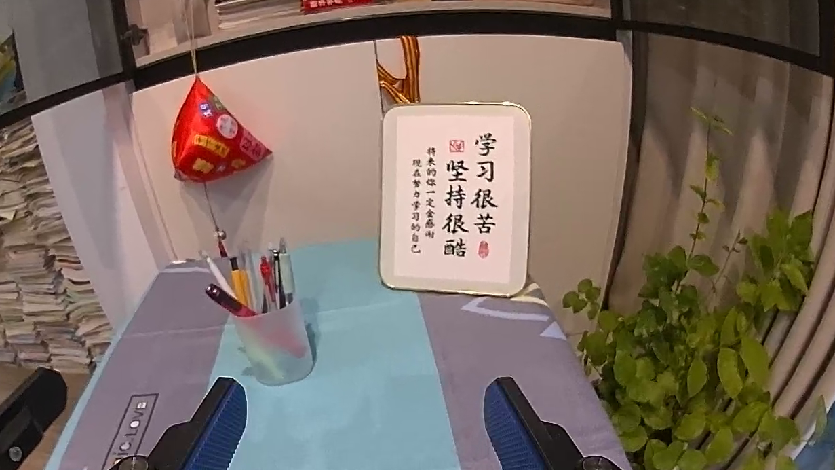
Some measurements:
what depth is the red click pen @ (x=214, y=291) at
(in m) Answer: Its depth is about 0.371 m.
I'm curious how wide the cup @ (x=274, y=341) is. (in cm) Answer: About 6.6 cm across.
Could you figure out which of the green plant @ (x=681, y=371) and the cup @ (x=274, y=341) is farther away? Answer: That's the green plant.
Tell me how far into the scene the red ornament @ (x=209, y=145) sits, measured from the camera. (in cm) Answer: Estimated at 66.5 cm.
